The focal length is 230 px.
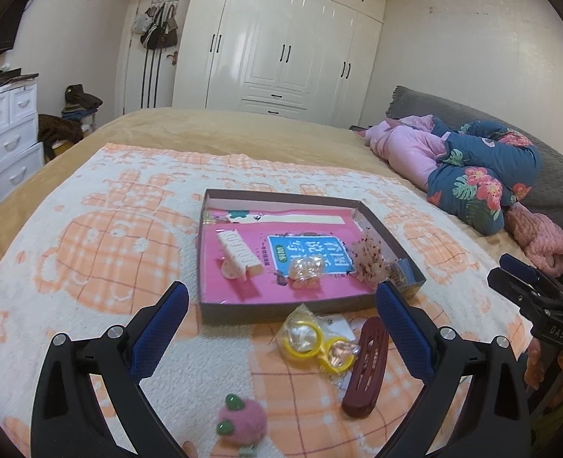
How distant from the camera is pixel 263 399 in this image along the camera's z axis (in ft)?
0.511

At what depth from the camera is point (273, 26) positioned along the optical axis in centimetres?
181.8

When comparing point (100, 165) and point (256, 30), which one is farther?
point (256, 30)

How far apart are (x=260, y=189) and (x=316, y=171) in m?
0.238

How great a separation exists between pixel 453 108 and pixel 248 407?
2.096m

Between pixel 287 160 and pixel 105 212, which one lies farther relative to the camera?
pixel 287 160

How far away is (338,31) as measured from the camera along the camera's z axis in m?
1.951

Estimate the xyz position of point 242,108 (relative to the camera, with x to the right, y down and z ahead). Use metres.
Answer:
(-0.443, -1.366, 2.345)

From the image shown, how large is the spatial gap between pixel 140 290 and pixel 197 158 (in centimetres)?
42.4

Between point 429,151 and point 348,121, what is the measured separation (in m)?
2.195

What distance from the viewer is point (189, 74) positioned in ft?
6.381

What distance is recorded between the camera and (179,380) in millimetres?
151

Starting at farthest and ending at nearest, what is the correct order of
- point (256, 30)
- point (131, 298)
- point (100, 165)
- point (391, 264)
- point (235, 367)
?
point (256, 30)
point (100, 165)
point (391, 264)
point (131, 298)
point (235, 367)

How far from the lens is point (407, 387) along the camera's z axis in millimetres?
172

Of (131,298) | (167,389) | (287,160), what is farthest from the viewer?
(287,160)

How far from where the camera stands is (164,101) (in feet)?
7.927

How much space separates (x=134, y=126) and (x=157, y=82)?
228.5 cm

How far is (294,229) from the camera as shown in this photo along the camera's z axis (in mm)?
384

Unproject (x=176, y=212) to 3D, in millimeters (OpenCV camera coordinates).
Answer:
(-173, -26, 350)

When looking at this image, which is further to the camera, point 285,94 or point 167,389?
point 285,94

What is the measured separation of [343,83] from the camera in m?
2.382

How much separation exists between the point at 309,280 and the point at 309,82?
8.944 ft

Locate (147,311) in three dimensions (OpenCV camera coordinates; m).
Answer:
(-0.054, 0.034, 0.078)
